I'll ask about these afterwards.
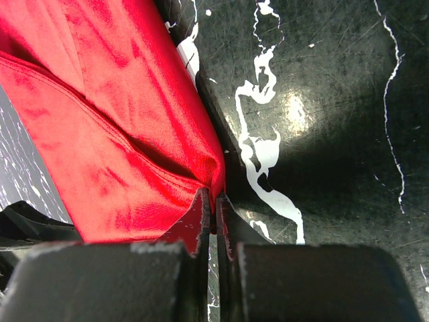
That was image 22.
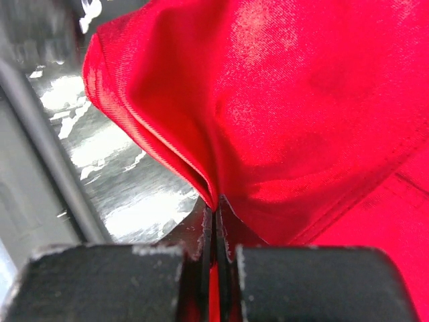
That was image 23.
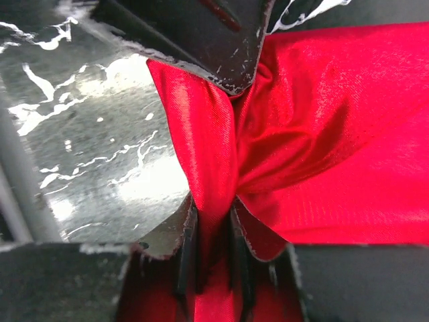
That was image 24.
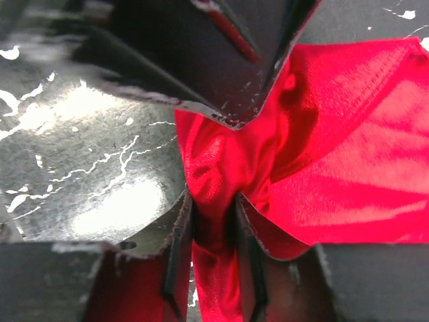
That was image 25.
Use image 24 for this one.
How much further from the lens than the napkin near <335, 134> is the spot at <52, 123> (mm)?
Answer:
21 mm
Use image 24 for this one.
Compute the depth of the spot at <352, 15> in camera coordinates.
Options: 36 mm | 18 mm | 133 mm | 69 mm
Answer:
133 mm
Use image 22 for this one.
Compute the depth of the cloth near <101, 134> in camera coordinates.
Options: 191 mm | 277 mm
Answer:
191 mm
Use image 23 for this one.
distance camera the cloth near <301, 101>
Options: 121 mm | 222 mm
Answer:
121 mm
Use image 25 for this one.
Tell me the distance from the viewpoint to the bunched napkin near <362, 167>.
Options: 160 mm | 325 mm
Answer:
160 mm
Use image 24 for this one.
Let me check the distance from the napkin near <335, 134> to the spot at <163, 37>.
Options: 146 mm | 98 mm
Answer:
98 mm
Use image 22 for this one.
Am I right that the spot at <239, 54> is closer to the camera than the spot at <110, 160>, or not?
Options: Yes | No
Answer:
Yes
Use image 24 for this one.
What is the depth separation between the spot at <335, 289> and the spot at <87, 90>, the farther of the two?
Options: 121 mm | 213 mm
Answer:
121 mm
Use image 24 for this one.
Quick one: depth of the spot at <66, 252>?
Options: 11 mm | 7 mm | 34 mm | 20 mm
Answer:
34 mm
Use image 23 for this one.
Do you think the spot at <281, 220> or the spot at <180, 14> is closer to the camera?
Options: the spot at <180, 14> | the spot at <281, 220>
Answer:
the spot at <180, 14>
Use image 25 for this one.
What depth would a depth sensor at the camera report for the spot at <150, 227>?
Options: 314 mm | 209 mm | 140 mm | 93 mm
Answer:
93 mm
